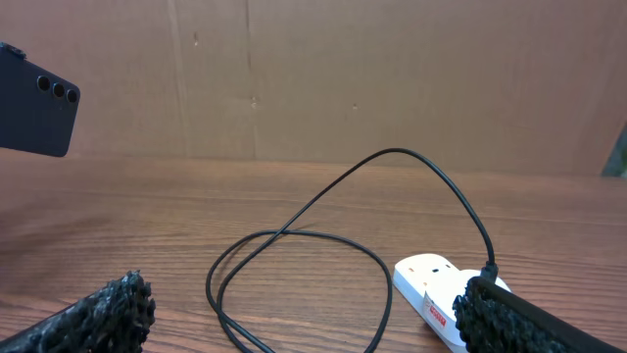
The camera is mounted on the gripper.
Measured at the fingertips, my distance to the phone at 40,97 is 32.2 centimeters.
